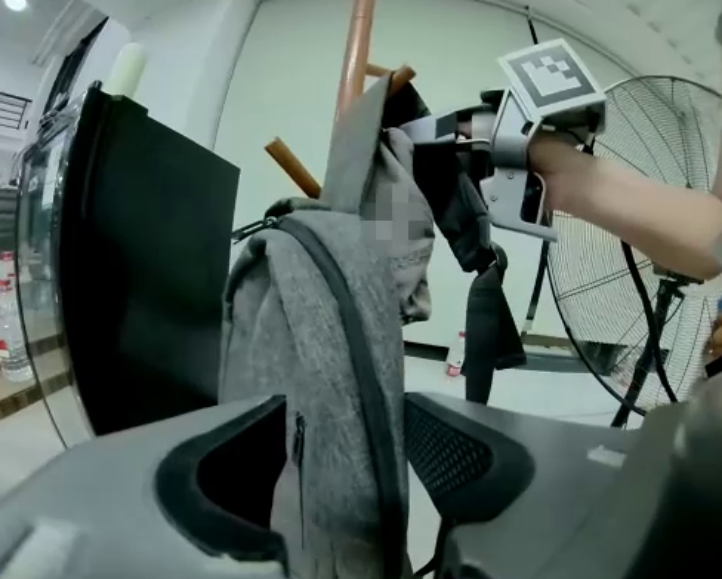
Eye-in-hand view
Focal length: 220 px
How far away does the point at (306, 82) sit from the point where this was shot? Use a full sentence.
Answer:
Judging by eye, the point at (306, 82) is 0.843 metres from the camera.
What is the distance between the point at (438, 246) and the point at (453, 265), measured point to point? Use a full sentence.
Answer:
distance from the point at (438, 246) to the point at (453, 265) is roughly 0.110 metres
I need to know: is the point at (437, 370) over 2 metres from the camera? True or false?
Answer:
False.
Which has the larger distance to the camera, the point at (184, 304) or the point at (286, 129)? Use a full sentence.
Answer:
Between the point at (184, 304) and the point at (286, 129), the one lying at greater depth is the point at (286, 129).
Less than 0.9 metres between the lens and the point at (204, 329)? True or false?
Answer:
True.
Tell me the distance from the viewpoint to the point at (453, 265). Use a full sentence.
Answer:
In camera coordinates, the point at (453, 265) has a depth of 0.972 metres.
camera to the point at (438, 246) distance pls
Use a full sentence.
Answer:
From where the picture was taken, the point at (438, 246) is about 0.960 metres away.
